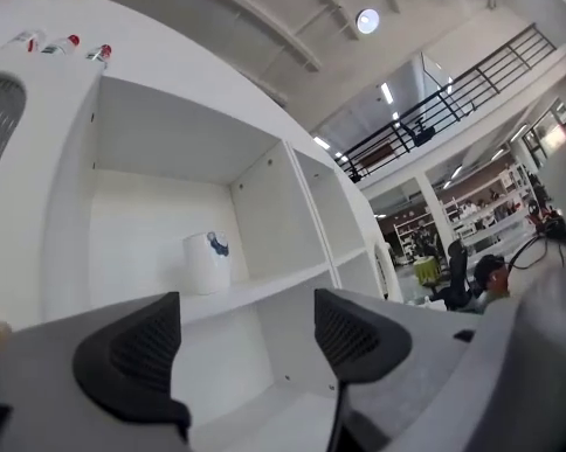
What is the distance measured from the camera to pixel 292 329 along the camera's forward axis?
1.326 feet

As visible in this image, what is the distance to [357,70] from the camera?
4.128 m

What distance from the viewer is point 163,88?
0.639 ft

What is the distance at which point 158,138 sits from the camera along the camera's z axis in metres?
0.272

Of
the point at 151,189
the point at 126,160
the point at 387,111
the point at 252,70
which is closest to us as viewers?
the point at 126,160

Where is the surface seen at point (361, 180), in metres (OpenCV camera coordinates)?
(1.946, -1.074, 4.172)

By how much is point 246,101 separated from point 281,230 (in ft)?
3.210

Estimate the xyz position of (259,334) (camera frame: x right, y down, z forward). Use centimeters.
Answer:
(-5.7, 30.5, 45.6)

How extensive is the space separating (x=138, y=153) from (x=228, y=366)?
540 mm

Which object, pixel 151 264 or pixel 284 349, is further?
pixel 284 349

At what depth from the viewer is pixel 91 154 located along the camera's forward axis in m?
0.183

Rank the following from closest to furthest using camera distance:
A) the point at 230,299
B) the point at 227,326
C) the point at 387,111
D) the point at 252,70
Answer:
the point at 230,299 → the point at 227,326 → the point at 252,70 → the point at 387,111

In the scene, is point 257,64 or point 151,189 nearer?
point 151,189

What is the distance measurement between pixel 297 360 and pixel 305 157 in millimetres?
547

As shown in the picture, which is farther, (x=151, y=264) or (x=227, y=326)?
(x=227, y=326)

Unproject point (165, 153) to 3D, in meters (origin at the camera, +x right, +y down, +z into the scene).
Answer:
(-0.257, -0.160, 0.317)

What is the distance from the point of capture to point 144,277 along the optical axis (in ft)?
0.953

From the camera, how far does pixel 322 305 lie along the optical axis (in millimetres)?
86

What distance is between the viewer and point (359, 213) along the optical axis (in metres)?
1.717

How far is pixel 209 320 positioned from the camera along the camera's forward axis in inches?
14.61

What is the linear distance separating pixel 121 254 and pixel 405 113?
5.439 meters

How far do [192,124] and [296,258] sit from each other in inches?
14.04

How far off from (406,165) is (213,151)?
449.8 cm
